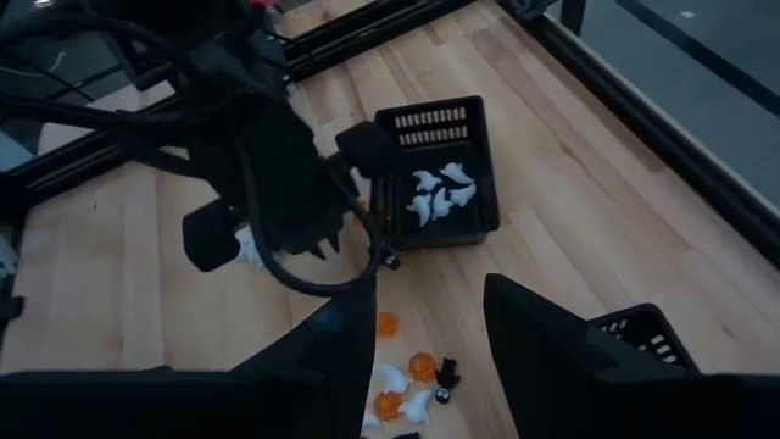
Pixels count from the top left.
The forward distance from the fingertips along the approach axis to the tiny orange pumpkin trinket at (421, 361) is 17.3cm.
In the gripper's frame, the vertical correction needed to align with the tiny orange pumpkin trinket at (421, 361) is 17.1cm down.
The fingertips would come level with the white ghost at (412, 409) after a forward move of 14.3cm.
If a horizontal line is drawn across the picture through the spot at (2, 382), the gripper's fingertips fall above it.
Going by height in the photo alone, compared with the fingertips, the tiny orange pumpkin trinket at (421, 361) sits lower.
